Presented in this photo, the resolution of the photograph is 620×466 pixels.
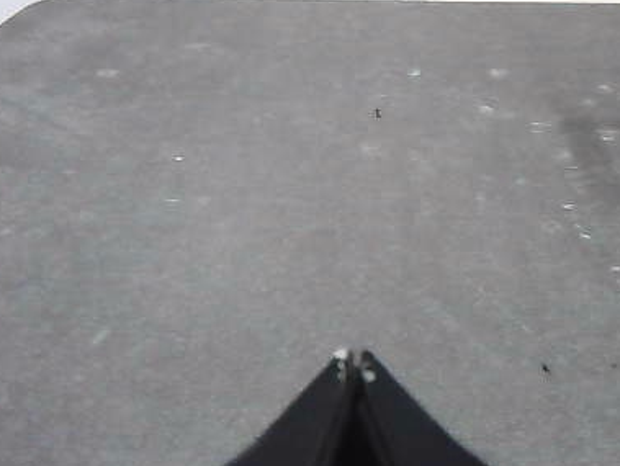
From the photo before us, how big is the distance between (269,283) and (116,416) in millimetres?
96

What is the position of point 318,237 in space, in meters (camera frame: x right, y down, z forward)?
(0.004, 0.003, 0.386)

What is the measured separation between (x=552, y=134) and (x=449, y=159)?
0.082m

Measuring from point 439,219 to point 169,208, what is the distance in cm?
14.7

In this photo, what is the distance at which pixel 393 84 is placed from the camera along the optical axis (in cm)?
55.7

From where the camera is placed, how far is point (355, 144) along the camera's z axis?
47.3 cm

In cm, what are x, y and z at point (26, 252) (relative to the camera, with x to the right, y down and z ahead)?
(-14.0, 1.0, 37.9)

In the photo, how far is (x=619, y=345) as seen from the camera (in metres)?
0.313

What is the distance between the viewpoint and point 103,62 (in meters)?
0.596

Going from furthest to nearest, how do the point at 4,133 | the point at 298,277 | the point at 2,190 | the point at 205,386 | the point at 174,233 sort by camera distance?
the point at 4,133 > the point at 2,190 > the point at 174,233 > the point at 298,277 > the point at 205,386

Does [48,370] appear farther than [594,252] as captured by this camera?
No

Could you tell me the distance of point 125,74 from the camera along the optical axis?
1.884 feet

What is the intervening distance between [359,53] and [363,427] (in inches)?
21.22

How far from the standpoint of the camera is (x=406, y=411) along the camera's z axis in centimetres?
10.4

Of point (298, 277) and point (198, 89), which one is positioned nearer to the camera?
point (298, 277)

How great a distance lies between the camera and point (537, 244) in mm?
378

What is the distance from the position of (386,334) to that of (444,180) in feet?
0.465

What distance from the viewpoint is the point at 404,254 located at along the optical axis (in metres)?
0.372

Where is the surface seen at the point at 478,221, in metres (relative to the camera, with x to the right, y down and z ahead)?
(0.091, -0.006, 0.396)

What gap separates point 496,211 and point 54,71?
14.37 inches

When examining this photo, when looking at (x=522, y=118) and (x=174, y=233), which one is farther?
(x=522, y=118)

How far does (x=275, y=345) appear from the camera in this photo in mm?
319

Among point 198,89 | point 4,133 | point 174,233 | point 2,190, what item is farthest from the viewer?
point 198,89
